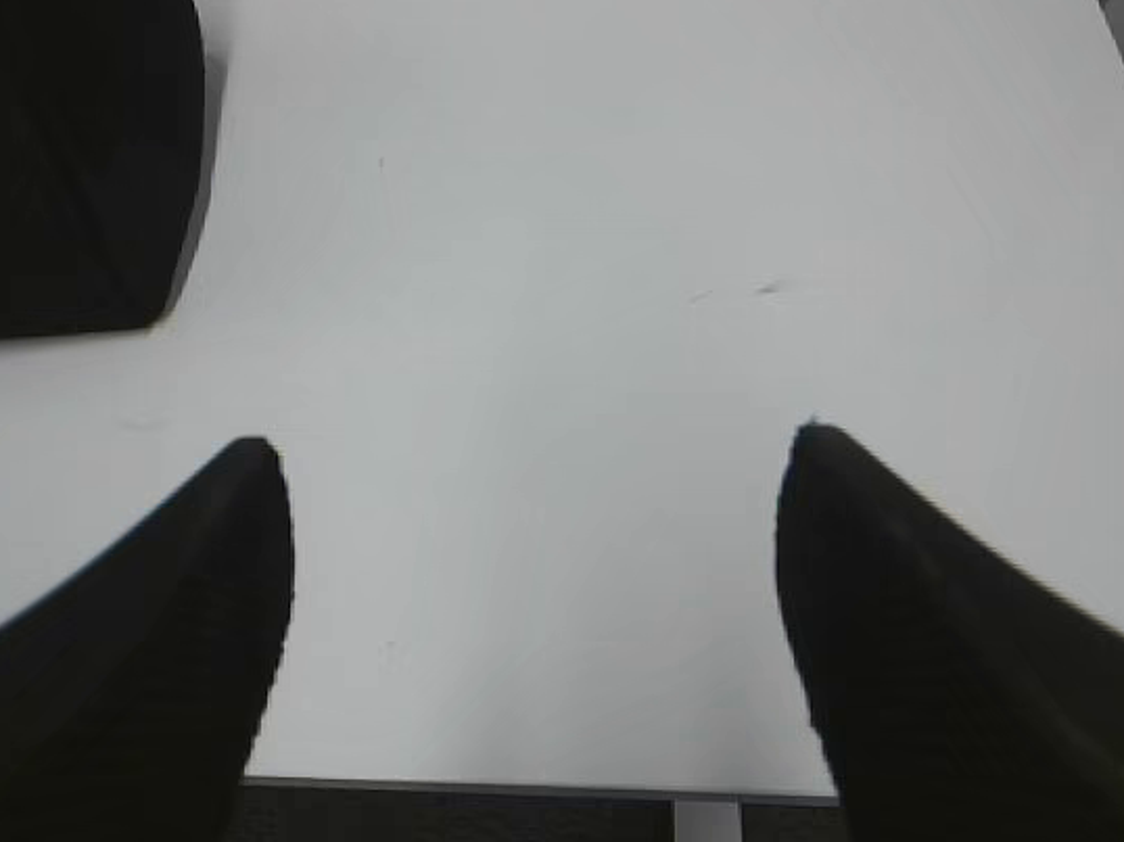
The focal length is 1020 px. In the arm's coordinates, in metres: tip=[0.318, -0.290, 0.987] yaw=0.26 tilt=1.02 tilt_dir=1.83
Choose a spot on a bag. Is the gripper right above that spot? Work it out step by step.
Bag: at (26, 90)
Spot straight below the gripper: (533, 815)
Gap right in the image ≈ -0.157 m
Gap up in the image ≈ 0.194 m
Image right, in the arm's axes = (cos(yaw), sin(yaw)) = (cos(0.26), sin(0.26)) = (0.966, 0.257)
Image up, in the arm's axes = (-sin(yaw), cos(yaw)) = (-0.257, 0.966)
Move = gap right × image right + gap up × image up = -0.157 × (0.966, 0.257) + 0.194 × (-0.257, 0.966) = (-0.202, 0.147) m
New position = tip + move = (0.318, -0.290) + (-0.202, 0.147) = (0.116, -0.143) m
Distance to move = √((-0.202)² + 0.147²) = 0.250 m
Lined up (within 0.02 m)? 0.250 ≥ 0.02, so no
